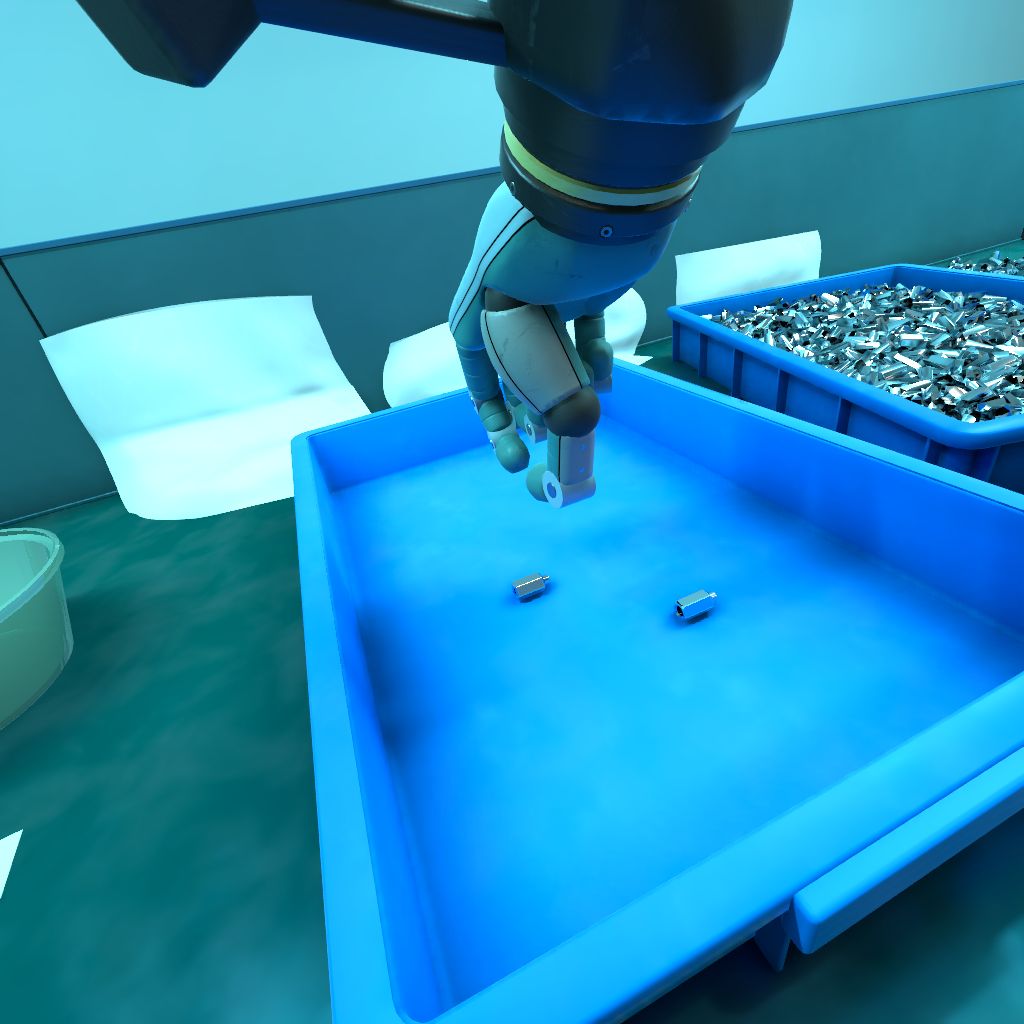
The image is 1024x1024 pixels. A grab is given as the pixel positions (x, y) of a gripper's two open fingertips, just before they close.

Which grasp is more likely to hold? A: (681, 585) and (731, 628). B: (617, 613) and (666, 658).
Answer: A

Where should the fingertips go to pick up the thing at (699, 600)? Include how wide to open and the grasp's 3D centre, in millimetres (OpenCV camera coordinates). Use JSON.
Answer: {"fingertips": [[678, 591], [717, 629]], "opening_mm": 32, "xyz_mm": [93, 49, 262]}

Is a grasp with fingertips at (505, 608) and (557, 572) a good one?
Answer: Yes

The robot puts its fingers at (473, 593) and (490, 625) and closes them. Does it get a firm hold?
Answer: No

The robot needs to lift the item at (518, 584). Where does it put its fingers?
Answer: [[504, 568], [564, 615]]

